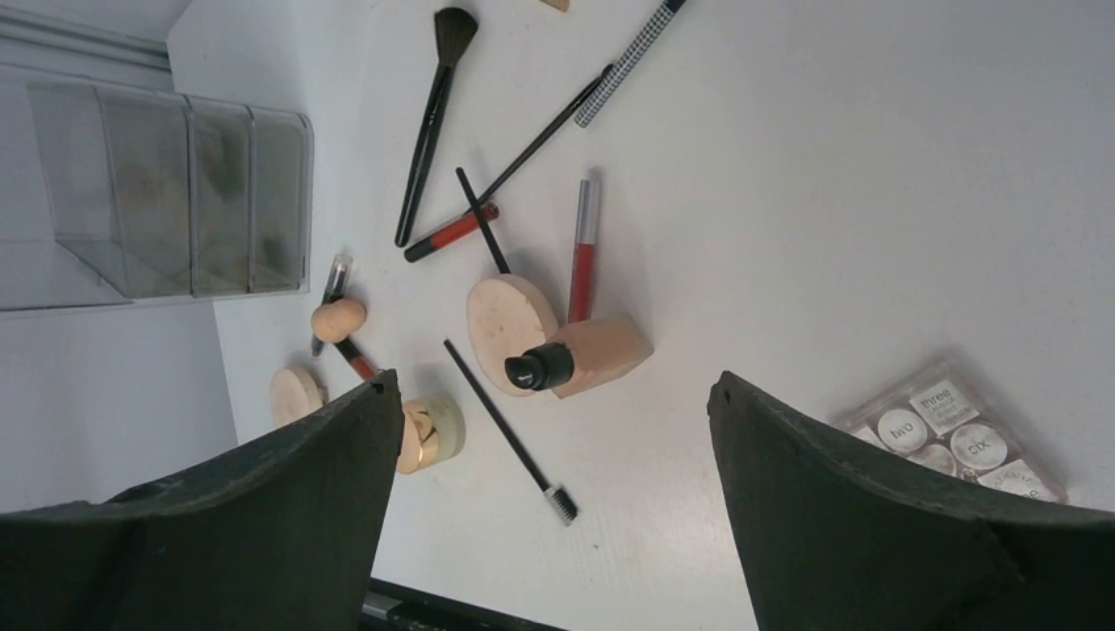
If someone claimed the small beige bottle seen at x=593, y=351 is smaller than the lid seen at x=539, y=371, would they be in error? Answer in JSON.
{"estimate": "yes"}
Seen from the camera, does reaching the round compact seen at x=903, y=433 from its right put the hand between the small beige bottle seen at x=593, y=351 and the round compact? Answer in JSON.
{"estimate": "no"}
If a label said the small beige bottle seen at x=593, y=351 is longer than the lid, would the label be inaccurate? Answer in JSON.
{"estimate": "no"}
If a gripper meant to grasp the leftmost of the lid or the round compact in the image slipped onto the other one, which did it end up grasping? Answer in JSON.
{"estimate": "the round compact"}
